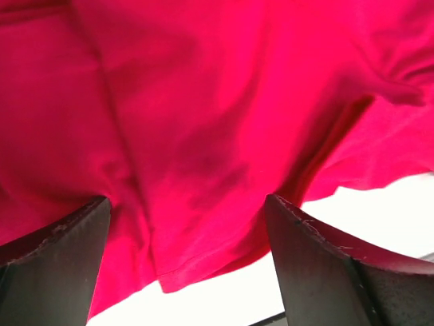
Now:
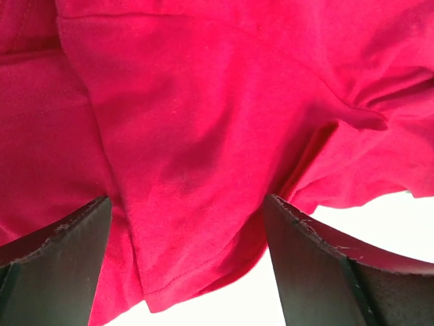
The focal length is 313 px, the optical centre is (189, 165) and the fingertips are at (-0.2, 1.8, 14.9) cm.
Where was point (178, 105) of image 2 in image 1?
[200, 71]
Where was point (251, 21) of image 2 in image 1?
out of view
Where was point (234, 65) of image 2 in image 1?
[264, 28]
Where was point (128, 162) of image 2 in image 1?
[143, 136]
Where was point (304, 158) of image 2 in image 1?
[332, 136]
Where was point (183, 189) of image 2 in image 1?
[202, 166]
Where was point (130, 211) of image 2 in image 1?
[145, 189]
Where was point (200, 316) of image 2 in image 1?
[212, 296]
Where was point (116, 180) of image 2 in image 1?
[130, 155]
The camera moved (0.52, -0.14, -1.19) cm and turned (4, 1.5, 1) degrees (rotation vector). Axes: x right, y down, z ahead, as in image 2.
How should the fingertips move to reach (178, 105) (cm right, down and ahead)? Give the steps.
Same point in image 1: (200, 71)
Lens distortion: small, but the point shifts too little to triangulate reliably
Estimated depth ≈ 13.6 cm
Right of the camera = (x − centre x) × depth / focal length = (178 − 189) × 13.6 / 313 = -0.5 cm
Down from the camera = (y − centre y) × depth / focal length = (105 − 165) × 13.6 / 313 = -2.6 cm
From the fingertips = (right, down, depth) − fingertips = (-0.5, -2.6, 13.6) − (-0.2, 1.8, 14.9) = (-0.3, -4.4, -1.3) cm
Would the fingertips close on that exact spot? no
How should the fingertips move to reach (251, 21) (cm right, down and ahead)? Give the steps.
Same point in image 1: out of view, so can't triangulate
Estimated depth ≈ 13.9 cm
Right of the camera = (x − centre x) × depth / focal length = (251 − 189) × 13.9 / 313 = 2.8 cm
Down from the camera = (y − centre y) × depth / focal length = (21 − 165) × 13.9 / 313 = -6.4 cm
From the fingertips = (right, down, depth) − fingertips = (2.8, -6.4, 13.9) − (-0.2, 1.8, 14.9) = (3.0, -8.2, -1.0) cm
Would the fingertips close on that exact spot? no
